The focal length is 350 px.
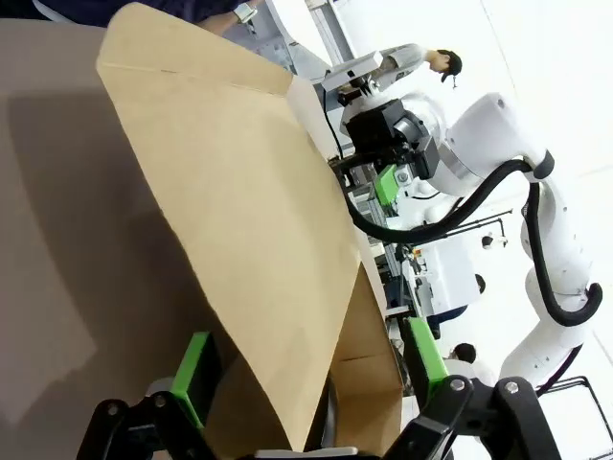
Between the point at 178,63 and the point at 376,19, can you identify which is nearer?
the point at 178,63

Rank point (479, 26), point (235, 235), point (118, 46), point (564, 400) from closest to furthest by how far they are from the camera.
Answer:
point (118, 46) → point (235, 235) → point (564, 400) → point (479, 26)

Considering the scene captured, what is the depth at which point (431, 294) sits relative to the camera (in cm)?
241.5

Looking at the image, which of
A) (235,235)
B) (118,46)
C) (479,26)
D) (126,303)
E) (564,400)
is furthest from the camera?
(479,26)

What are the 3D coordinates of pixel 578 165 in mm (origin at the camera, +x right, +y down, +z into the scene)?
(3009, -775, 2978)

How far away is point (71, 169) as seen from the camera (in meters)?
0.156

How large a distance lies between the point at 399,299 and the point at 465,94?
239.3 centimetres

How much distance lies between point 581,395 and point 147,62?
3364mm

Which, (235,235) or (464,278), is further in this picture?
(464,278)

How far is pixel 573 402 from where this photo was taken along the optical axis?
6.651ft

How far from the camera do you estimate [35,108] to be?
0.445 feet

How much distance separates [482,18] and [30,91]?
4.119 metres

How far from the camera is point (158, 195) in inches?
4.01

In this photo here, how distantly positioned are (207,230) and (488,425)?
116 mm

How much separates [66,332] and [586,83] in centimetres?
443.2

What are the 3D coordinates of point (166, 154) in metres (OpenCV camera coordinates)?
(-0.050, -0.028, 0.112)

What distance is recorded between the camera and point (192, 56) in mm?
149

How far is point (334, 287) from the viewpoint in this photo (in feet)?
0.788

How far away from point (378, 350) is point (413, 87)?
3.686m

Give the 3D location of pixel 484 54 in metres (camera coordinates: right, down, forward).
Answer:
(1.903, -1.951, 3.054)

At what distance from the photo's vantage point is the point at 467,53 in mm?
3113

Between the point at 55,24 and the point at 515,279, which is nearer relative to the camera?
the point at 55,24

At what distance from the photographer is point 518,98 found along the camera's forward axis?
10.087ft
